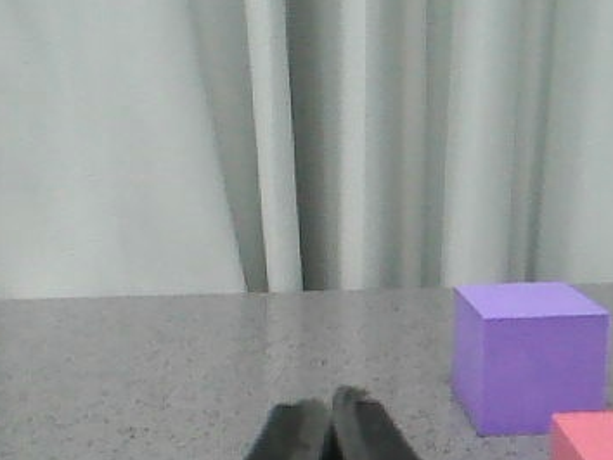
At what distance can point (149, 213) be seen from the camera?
657 millimetres

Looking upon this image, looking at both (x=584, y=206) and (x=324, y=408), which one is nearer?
(x=324, y=408)

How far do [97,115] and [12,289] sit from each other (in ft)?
0.505

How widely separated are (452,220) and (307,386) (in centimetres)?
24.9

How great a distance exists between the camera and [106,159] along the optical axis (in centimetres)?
64.6

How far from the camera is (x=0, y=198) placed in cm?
65.2

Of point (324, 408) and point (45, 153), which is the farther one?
point (45, 153)

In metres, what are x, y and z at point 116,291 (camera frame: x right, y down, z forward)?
(-0.149, 0.048, 0.670)

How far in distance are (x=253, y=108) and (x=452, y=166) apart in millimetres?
162

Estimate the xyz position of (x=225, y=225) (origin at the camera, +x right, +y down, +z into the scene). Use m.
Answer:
(-0.063, -0.003, 0.664)

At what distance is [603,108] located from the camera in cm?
65.9

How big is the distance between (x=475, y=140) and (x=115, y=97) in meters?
0.273

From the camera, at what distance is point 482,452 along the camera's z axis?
391 millimetres

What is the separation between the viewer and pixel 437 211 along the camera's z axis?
0.679 meters

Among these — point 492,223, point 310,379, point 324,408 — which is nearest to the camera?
point 324,408

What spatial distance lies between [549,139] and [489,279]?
0.124 metres

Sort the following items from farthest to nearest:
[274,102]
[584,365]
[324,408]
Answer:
[274,102] > [584,365] > [324,408]

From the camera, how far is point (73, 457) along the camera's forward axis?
0.396 m

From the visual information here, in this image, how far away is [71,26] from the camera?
24.58 inches

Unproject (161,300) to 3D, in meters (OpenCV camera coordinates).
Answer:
(-0.111, 0.054, 0.654)

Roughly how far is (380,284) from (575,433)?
1.336 ft

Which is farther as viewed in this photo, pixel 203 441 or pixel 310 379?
pixel 310 379

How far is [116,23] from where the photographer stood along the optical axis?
0.623 meters
